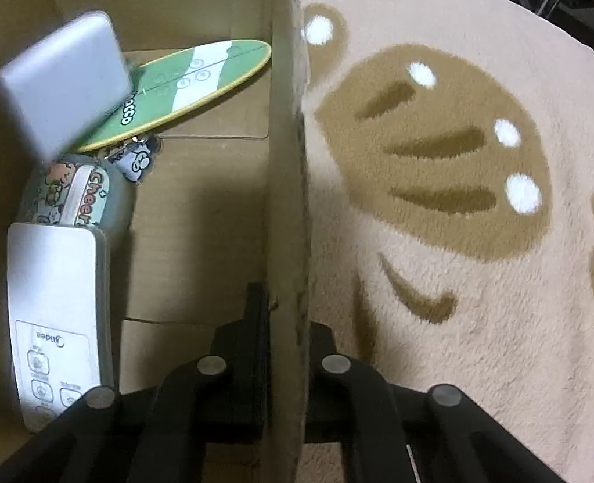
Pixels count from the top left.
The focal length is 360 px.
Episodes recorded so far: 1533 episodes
Q: I want to know how far the cartoon-printed case at (80, 189) is from the white remote at (57, 328).
A: Estimated: 0.066 m.
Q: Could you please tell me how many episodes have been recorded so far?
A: So far, 1533 episodes have been recorded.
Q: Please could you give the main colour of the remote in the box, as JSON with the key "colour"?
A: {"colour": "white"}
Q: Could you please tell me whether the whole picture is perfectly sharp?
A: No, the picture is somewhat soft, and the pale block at the upper left looks blurred.
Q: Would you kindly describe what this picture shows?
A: A black gripper is positioned over the side of a cardboard box holding a white remote, a cartoon-printed case, a small surfboard-shaped item and a pale block, beside a fuzzy beige and brown patterned fabric.
